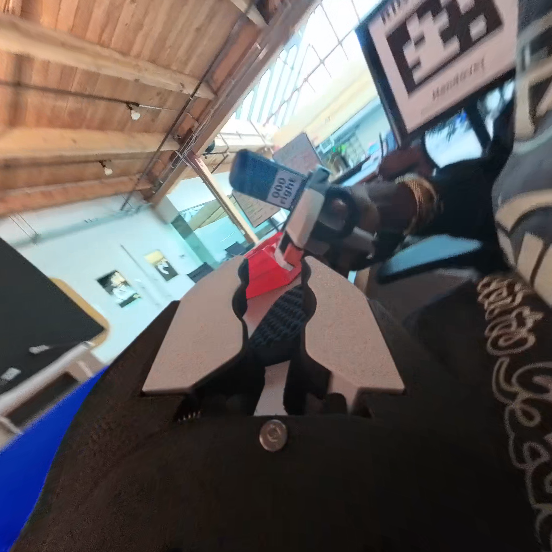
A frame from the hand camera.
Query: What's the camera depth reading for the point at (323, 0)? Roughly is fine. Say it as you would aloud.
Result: three hundred ten centimetres
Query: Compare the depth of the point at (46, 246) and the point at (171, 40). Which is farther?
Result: the point at (46, 246)
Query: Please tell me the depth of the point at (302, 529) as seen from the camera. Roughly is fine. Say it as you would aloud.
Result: four centimetres
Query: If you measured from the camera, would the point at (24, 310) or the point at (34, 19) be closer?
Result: the point at (24, 310)
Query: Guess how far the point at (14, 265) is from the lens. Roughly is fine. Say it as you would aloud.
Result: fifty-eight centimetres
